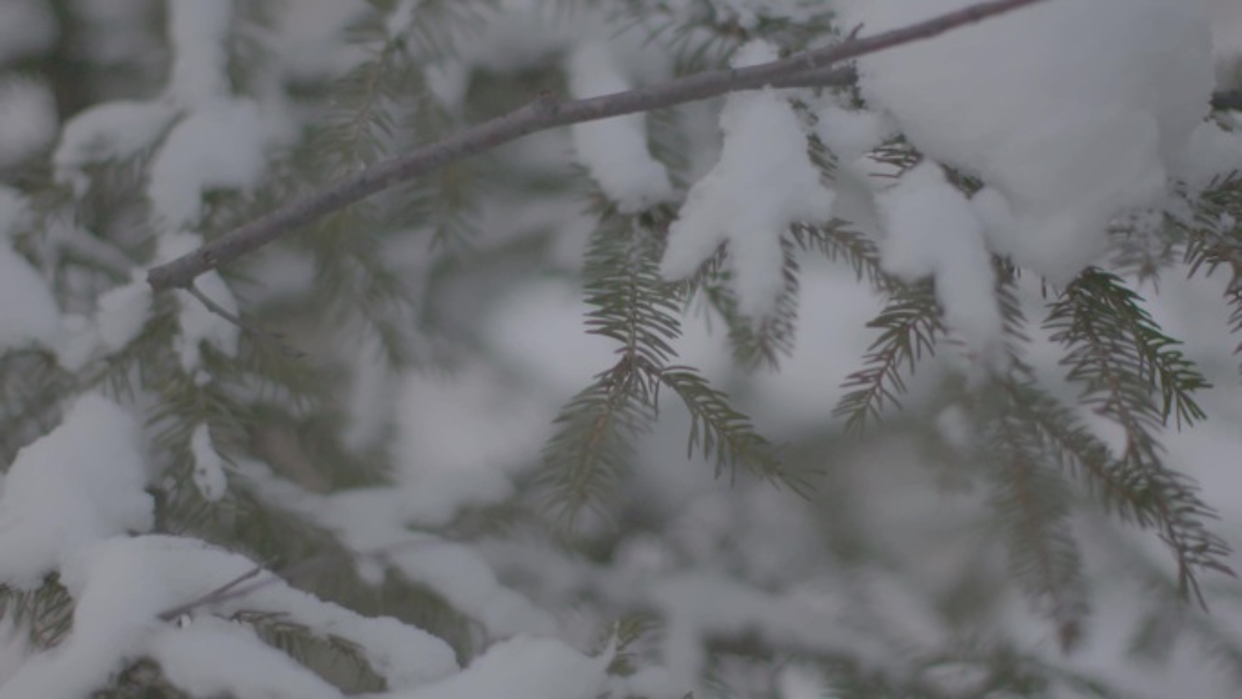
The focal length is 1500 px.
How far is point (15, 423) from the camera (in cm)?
69.1
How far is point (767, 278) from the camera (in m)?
0.489
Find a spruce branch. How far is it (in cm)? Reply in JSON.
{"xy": [1135, 409], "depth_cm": 48.7}
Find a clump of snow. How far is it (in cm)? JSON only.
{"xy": [749, 196], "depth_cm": 51.0}
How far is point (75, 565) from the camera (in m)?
0.536
